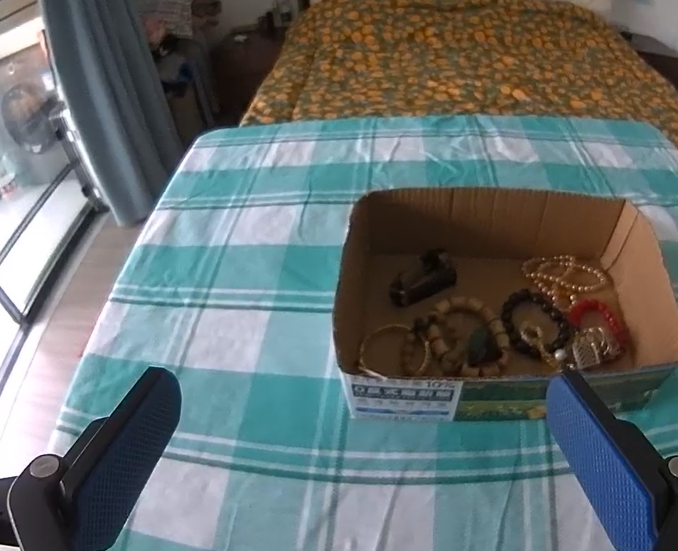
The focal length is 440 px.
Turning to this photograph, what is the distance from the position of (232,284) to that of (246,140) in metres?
0.337

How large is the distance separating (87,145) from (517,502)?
185.0cm

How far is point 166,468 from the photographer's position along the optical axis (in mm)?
347

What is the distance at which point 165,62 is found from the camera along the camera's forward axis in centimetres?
188.7

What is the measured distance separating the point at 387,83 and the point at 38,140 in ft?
5.989

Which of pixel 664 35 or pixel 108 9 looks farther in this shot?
pixel 664 35

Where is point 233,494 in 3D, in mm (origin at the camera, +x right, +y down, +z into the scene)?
(-90, 184, 330)

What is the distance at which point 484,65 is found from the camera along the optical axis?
5.156 feet

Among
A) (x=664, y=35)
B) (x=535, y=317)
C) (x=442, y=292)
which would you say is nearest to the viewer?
(x=535, y=317)

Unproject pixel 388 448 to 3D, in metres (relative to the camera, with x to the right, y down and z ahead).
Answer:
(0.040, 0.146, 0.347)

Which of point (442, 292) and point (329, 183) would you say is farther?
point (329, 183)

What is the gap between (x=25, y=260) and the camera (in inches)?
61.08

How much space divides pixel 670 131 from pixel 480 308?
1.342 metres

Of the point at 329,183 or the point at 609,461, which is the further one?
the point at 329,183

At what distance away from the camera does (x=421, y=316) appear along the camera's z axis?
1.331 ft

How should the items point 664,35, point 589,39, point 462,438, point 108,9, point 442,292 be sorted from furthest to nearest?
point 664,35 → point 589,39 → point 108,9 → point 442,292 → point 462,438

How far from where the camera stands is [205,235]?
558 mm

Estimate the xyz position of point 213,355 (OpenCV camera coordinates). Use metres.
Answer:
(-0.127, 0.082, 0.429)

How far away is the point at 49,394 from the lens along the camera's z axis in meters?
1.282

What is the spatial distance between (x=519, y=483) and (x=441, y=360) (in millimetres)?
132

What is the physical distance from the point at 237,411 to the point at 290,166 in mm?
395

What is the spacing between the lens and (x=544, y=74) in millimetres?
1492

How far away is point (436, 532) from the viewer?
0.293 metres
